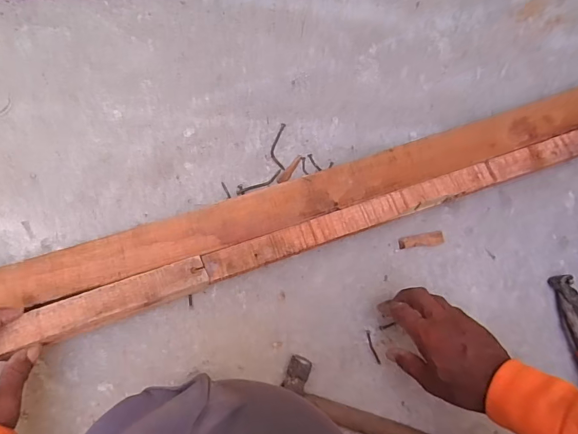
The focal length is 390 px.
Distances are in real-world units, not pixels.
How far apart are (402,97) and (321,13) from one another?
176 millimetres

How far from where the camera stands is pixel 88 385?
46.2 centimetres

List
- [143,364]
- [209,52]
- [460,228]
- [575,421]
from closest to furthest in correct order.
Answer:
[575,421], [143,364], [209,52], [460,228]

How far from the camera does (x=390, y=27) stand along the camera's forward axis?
61.3cm

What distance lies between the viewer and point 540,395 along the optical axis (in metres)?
0.380

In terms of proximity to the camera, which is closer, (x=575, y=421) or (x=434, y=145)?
(x=575, y=421)

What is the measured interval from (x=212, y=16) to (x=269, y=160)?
227 millimetres

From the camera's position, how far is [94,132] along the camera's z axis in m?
0.491

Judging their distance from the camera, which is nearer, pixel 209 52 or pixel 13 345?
pixel 13 345

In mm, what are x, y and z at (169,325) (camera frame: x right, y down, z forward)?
(-157, 141, 491)

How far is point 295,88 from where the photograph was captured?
569mm

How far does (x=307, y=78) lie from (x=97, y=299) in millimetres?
412

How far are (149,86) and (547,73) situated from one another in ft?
2.041

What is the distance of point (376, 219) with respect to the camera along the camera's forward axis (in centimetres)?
51.1

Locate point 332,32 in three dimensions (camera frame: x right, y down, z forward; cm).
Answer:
(6.2, -27.7, 59.3)

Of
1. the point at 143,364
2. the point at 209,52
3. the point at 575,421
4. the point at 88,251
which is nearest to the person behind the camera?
the point at 575,421

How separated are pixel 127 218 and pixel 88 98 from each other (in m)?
0.171

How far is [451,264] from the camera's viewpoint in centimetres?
58.8

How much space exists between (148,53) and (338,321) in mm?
453

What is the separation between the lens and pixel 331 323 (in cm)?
54.0

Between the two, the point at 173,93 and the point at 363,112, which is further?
the point at 363,112

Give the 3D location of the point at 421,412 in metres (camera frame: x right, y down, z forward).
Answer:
(0.177, 0.266, 0.561)

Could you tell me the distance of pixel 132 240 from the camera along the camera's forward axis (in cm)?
45.0
